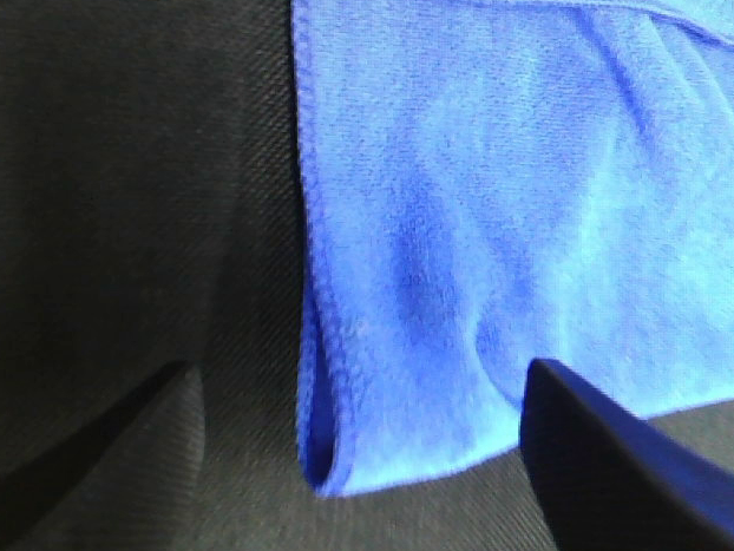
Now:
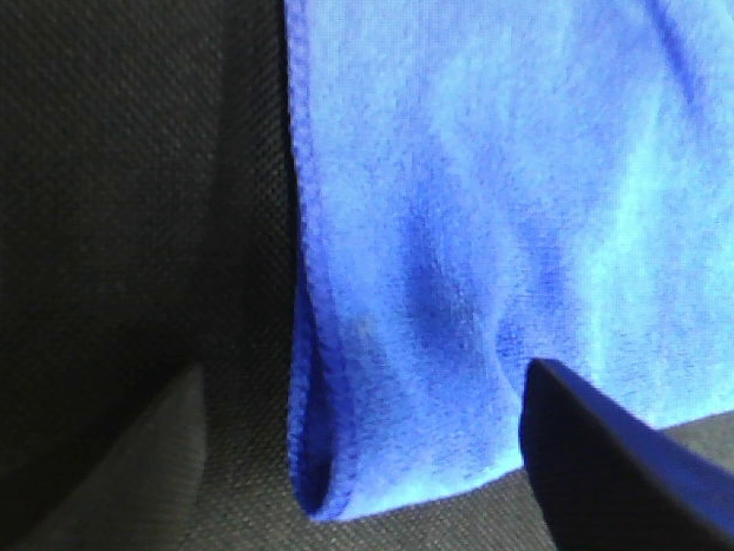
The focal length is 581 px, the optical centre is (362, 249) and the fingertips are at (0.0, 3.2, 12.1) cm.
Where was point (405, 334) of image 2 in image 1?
[396, 334]
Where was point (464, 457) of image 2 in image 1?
[448, 440]
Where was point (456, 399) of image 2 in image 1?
[441, 390]
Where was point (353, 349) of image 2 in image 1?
[352, 346]
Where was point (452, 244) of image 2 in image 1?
[436, 256]
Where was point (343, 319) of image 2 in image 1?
[344, 320]
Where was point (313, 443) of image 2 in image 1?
[318, 429]
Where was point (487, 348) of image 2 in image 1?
[467, 346]
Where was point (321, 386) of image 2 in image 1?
[325, 378]
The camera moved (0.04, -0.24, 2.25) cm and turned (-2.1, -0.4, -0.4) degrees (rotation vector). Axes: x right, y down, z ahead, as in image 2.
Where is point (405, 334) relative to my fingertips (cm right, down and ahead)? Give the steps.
Same point in image 1: (396, 334)
Lens distortion: small
Corrected for the turn = (396, 334) rotated by (2.1, 0.4, 0.4) degrees = (399, 313)
Shift in y = 313 - 334 = -21 px
Pixels from centre = 313 - 249 = 64 px
Depth = (focal length * move down - pixels from centre * move ahead) / shift = (581 * (-0.24) - 64 * 2.25) / (-21) = (-139.44 - 144) / (-21) = -283.44 / (-21) = 13.5 cm
Right of the camera = (x - centre x) * depth / focal length = (405 - 362) * 13.5 / 581 = 1.0 cm
Down from the camera = (y - centre y) * depth / focal length = (334 - 249) * 13.5 / 581 = 2.0 cm
From the fingertips = (right, down, depth) - fingertips = (1.0, 2.0, 13.5) - (0.0, 3.2, 12.1) = (1.0, -1.2, 1.4) cm
Would closing now pinch that exact spot? no
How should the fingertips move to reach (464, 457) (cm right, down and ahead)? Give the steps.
Same point in image 1: (448, 440)
Lens distortion: small
Corrected for the turn = (448, 440) rotated by (2.1, 0.4, 0.4) degrees = (450, 417)
Shift in y = 417 - 457 = -40 px
Pixels from centre = 417 - 249 = 168 px
Depth = (focal length * move down - pixels from centre * move ahead) / shift = (581 * (-0.24) - 168 * 2.25) / (-40) = (-139.44 - 378) / (-40) = -517.44 / (-40) = 12.9 cm
Right of the camera = (x - centre x) * depth / focal length = (464 - 362) * 12.9 / 581 = 2.3 cm
Down from the camera = (y - centre y) * depth / focal length = (457 - 249) * 12.9 / 581 = 4.6 cm
From the fingertips = (right, down, depth) - fingertips = (2.3, 4.6, 12.9) - (0.0, 3.2, 12.1) = (2.3, 1.4, 0.8) cm
Would closing now pinch that exact spot? maybe
